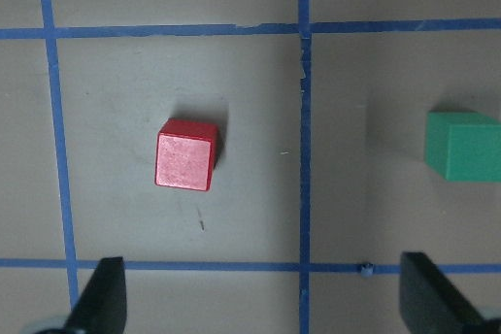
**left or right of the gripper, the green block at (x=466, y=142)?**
I'd say right.

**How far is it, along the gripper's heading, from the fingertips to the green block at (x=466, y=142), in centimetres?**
21.6 centimetres from the fingertips.

